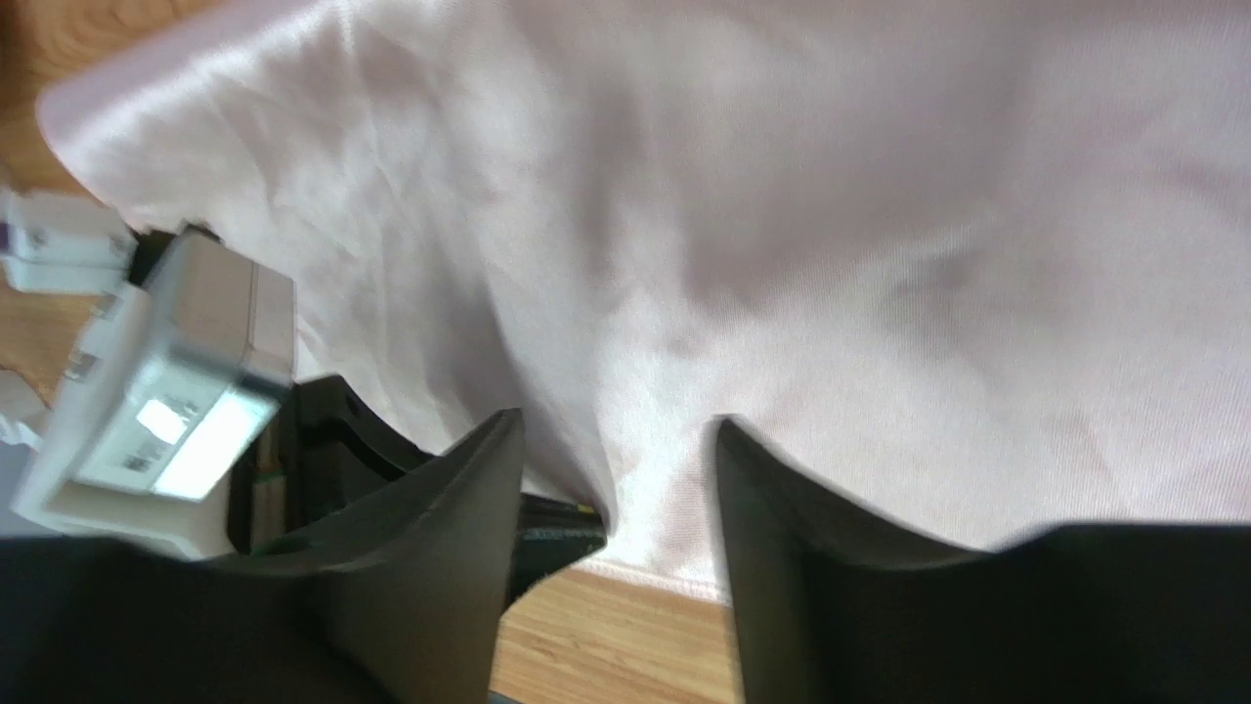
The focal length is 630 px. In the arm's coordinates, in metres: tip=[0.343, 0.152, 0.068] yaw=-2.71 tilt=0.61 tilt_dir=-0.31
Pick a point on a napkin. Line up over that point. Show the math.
Napkin: pixel (822, 221)
Where the gripper would land: (698, 331)
Gap right in the picture: about 0.032 m
Gap up in the picture: about 0.039 m
Picture right, in the arm's axes = (cos(yaw), sin(yaw)) = (cos(-2.71), sin(-2.71)) = (-0.908, -0.418)
Picture up, in the arm's axes = (-sin(yaw), cos(yaw)) = (0.418, -0.908)
Move = gap right * picture right + gap up * picture up = 0.032 * (-0.908, -0.418) + 0.039 * (0.418, -0.908) = (-0.013, -0.049) m
New position = tip + move = (0.343, 0.152) + (-0.013, -0.049) = (0.330, 0.103) m
Distance to move = sqrt((-0.013)^2 + (-0.049)^2) = 0.051 m
Lined up before moving (within 0.02 m)? 0.051 >= 0.02, so no
